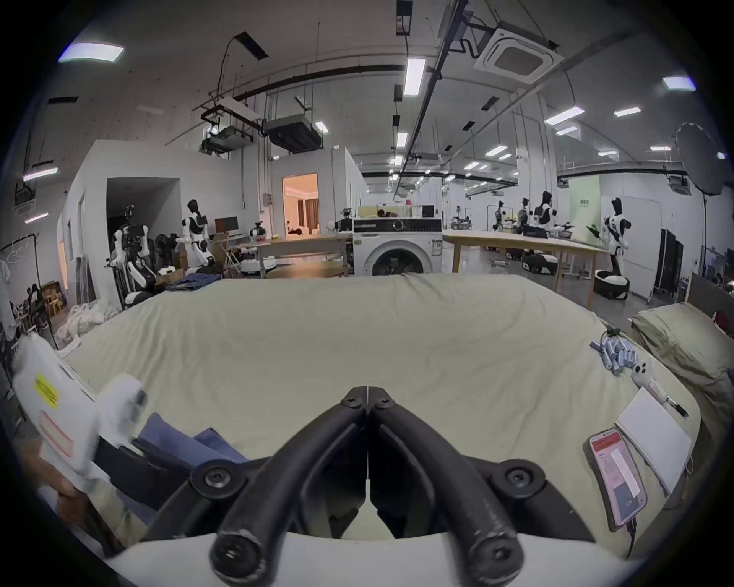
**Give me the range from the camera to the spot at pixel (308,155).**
549.6 centimetres

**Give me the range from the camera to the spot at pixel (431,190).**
720.5 centimetres

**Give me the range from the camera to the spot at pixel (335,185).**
578.4 centimetres

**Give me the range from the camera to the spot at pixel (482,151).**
650.5 centimetres

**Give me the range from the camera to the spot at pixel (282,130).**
404.4 centimetres

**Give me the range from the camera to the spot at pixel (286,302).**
71.7 centimetres

